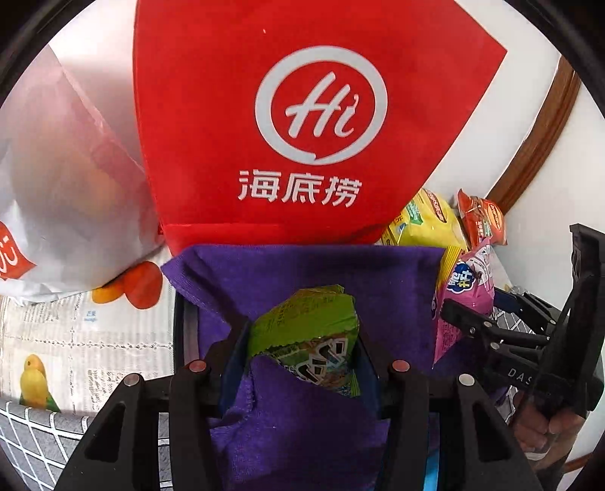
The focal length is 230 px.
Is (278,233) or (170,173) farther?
(278,233)

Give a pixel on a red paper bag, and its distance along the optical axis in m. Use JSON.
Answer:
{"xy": [314, 125], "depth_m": 0.126}

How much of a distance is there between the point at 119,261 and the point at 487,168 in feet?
2.174

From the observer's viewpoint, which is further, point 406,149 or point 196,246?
point 196,246

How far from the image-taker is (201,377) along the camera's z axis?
0.221ft

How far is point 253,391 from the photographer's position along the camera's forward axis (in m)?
0.154

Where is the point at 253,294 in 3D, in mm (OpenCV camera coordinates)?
(-39, 28, 201)

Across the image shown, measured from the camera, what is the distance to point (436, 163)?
0.527 feet

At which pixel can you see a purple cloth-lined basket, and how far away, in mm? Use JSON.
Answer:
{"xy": [310, 272], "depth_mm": 220}

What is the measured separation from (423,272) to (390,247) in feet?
0.226

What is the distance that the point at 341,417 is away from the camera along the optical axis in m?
0.156

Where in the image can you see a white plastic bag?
[57, 189]

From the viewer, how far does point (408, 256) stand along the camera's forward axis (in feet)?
0.807

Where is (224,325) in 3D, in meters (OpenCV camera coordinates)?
(-0.057, 0.050, 0.171)

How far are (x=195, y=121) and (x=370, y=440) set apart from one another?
26.4cm

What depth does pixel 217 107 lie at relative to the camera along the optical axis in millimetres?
102

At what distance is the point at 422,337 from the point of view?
0.216 metres

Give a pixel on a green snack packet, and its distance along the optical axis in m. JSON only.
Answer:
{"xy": [306, 332], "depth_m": 0.087}

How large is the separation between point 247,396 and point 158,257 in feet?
0.521

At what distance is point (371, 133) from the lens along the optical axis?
0.135 m

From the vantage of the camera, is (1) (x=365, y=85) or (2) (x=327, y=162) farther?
(2) (x=327, y=162)
